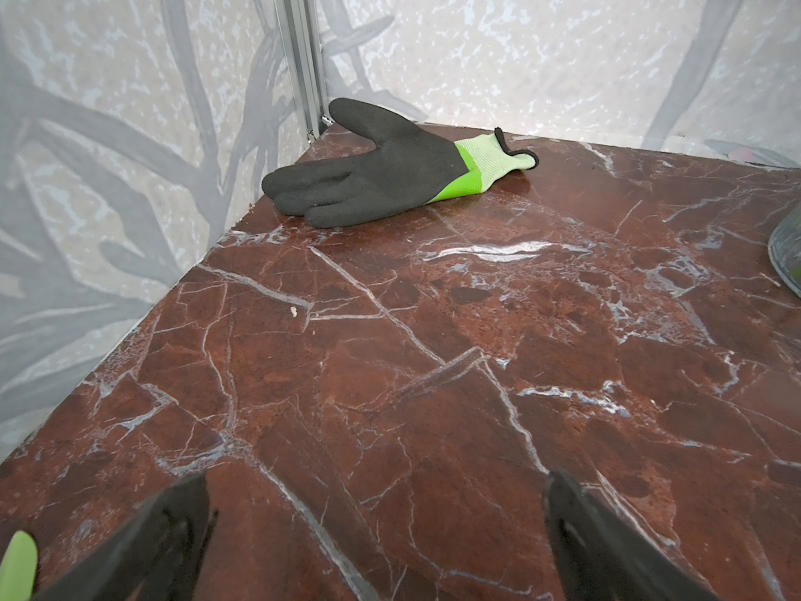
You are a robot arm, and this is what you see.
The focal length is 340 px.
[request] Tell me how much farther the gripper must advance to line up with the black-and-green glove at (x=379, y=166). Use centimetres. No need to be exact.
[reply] 26 cm
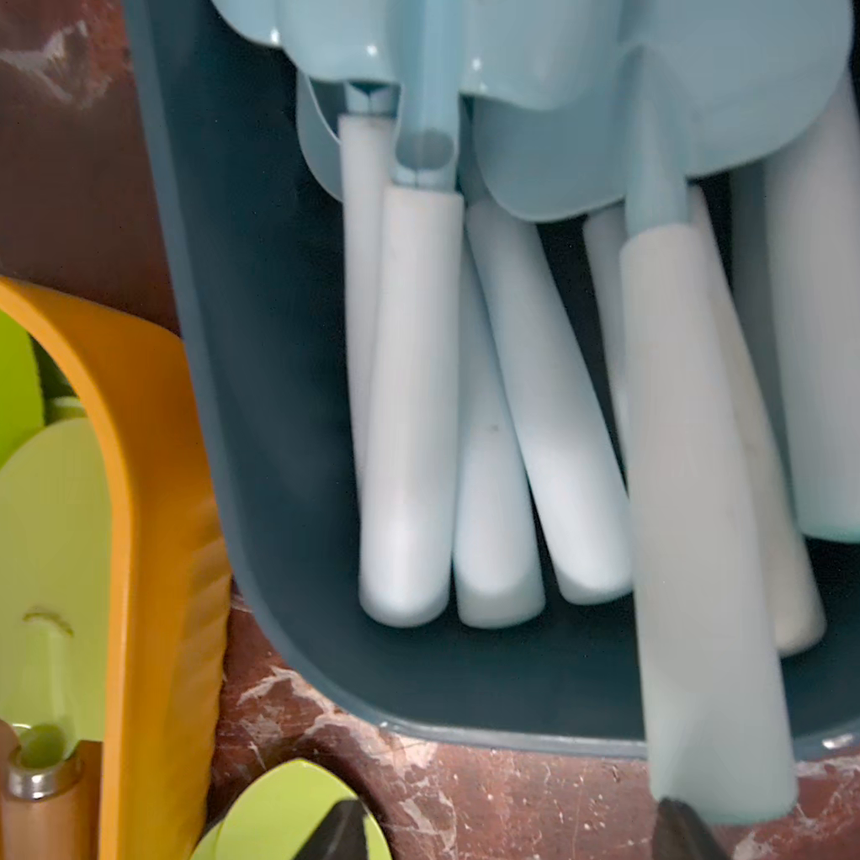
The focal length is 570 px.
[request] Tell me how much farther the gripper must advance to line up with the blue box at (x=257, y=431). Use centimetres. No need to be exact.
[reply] 7 cm
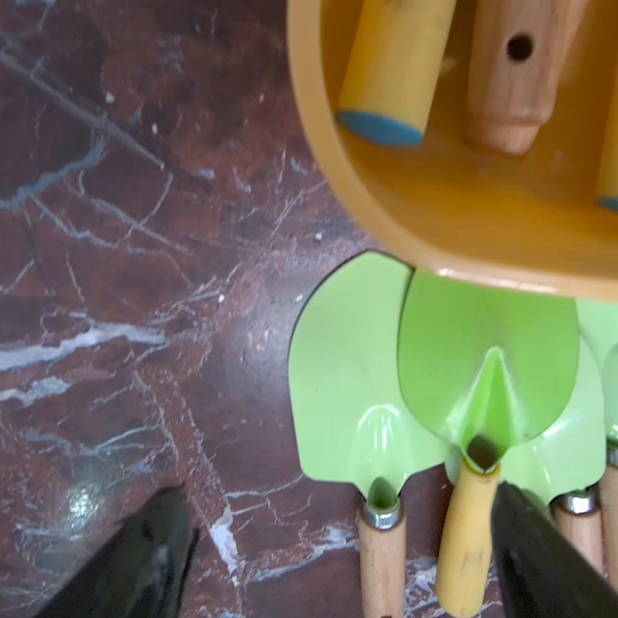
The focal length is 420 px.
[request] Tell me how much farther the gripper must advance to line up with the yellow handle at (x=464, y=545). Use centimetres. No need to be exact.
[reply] 6 cm
